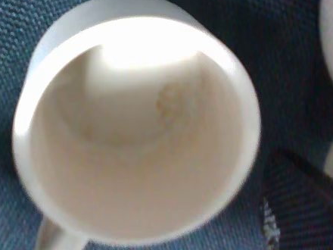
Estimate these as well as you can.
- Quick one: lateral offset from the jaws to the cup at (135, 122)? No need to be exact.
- 4 mm to the right
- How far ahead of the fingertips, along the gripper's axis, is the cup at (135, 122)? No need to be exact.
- 15 mm
